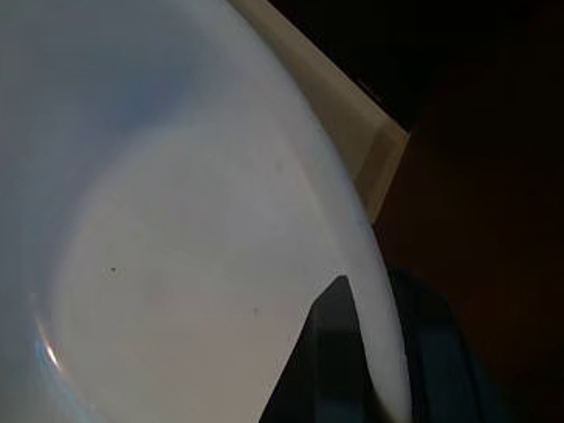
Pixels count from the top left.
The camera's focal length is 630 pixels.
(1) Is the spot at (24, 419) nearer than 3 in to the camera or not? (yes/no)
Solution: no
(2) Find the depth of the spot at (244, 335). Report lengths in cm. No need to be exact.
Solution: Looks like 13 cm.
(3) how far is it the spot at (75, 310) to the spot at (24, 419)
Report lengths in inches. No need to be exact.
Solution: I'd say 1 in.
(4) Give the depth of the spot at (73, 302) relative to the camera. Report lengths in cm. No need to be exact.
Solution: 15 cm.
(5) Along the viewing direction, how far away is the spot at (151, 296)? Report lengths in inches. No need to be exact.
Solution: 6 in, roughly.
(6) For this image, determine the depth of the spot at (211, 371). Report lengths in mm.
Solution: Its depth is about 134 mm.
